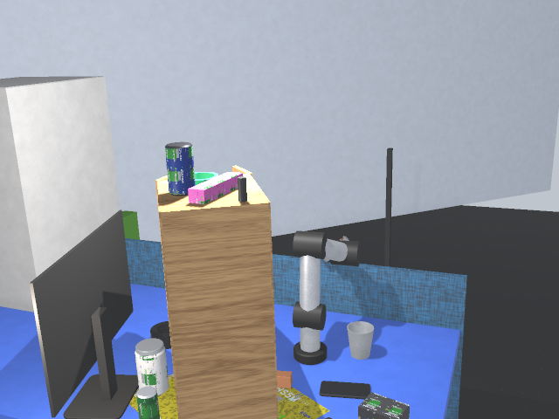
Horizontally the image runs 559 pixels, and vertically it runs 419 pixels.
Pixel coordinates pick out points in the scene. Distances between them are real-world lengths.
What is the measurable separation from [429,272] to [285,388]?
2.181 feet

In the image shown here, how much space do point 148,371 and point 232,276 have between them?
52.7cm

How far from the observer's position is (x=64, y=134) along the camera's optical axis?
2324mm

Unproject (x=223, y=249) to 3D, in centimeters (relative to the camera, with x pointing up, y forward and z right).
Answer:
(-9.1, 134.5, -12.9)

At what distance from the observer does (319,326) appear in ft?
6.002

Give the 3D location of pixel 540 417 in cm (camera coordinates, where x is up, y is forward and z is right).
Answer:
(-92.1, 258.6, 115.2)

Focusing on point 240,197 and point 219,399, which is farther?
point 219,399

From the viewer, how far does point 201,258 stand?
134.0cm

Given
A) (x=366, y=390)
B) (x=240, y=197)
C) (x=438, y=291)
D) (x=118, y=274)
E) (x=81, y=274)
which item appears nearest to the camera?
(x=240, y=197)

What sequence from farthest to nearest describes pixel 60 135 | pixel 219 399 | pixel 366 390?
pixel 60 135 > pixel 366 390 > pixel 219 399

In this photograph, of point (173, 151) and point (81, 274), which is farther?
point (81, 274)

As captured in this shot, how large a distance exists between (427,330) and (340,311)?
32.9cm

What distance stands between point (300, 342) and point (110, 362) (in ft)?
1.989

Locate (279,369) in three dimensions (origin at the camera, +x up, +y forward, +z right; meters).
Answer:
(-0.505, 1.845, -0.001)

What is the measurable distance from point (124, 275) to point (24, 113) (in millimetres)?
744

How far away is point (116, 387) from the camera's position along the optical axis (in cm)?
174.1

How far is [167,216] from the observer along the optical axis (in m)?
1.297

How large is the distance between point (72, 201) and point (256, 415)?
1.328 metres

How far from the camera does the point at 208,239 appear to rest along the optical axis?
133.1cm

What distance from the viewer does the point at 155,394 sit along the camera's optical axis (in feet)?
4.971

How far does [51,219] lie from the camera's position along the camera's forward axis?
2.290m

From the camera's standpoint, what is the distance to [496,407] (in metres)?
2.668

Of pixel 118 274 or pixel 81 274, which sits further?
pixel 118 274
